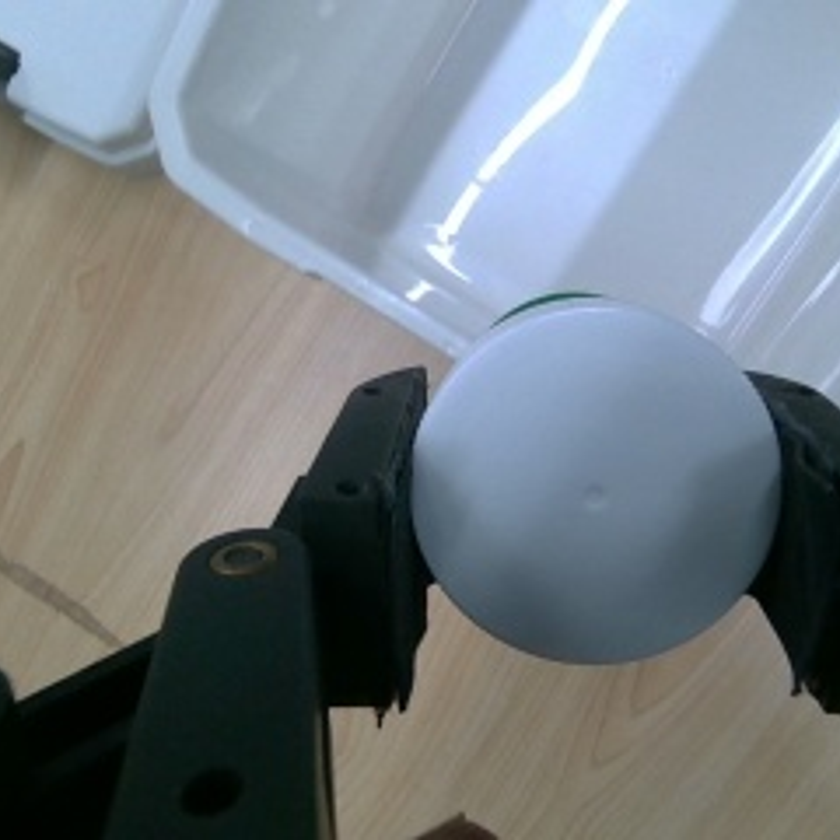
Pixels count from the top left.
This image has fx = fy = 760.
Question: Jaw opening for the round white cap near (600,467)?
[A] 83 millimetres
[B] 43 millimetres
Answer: B

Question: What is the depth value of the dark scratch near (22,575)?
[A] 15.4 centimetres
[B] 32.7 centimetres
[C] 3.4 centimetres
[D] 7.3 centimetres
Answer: B

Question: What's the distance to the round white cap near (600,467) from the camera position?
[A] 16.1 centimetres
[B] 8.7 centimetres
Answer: B

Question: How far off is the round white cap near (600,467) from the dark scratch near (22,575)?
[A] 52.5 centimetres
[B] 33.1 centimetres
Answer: B

